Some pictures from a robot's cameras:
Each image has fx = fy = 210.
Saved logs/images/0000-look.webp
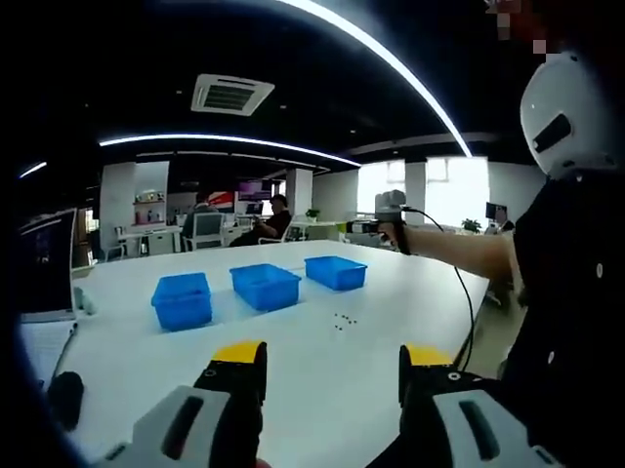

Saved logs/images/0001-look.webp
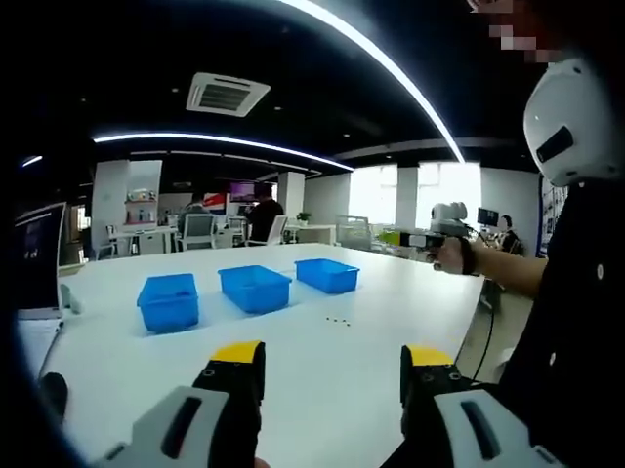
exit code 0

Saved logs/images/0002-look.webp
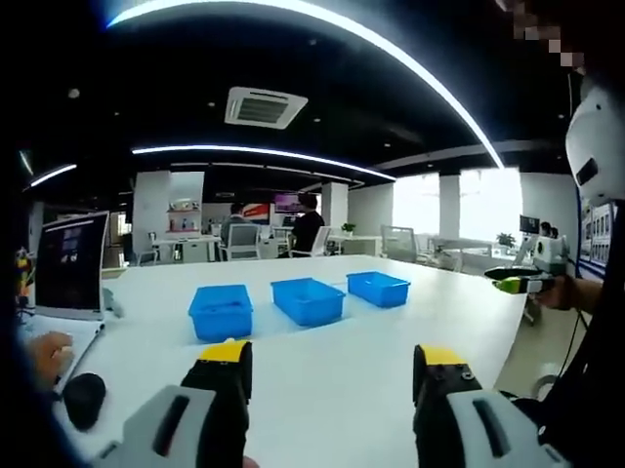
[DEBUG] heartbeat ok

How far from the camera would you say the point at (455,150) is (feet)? 9.4 feet
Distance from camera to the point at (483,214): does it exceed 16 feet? No
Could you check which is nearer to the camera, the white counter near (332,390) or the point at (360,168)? The white counter near (332,390)
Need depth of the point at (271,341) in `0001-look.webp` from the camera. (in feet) 0.9 feet
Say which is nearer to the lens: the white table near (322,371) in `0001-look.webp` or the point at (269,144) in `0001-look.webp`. The white table near (322,371) in `0001-look.webp`
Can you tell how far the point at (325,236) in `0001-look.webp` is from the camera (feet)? 11.9 feet
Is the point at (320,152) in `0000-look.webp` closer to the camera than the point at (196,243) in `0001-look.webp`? No
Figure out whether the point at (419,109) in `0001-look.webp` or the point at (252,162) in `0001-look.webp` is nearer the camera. The point at (419,109) in `0001-look.webp`
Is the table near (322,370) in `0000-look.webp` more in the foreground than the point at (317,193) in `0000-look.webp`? Yes
